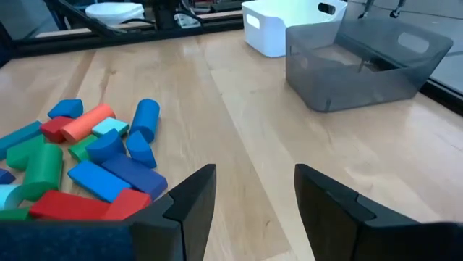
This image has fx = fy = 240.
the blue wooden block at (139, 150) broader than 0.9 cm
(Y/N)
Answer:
Y.
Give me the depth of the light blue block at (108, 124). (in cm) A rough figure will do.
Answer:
Approximately 31 cm.
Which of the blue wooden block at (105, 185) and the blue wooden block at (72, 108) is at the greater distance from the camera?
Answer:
The blue wooden block at (72, 108).
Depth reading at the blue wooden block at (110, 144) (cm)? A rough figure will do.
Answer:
Approximately 26 cm.
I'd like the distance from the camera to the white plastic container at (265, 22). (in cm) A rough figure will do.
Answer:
Approximately 43 cm.
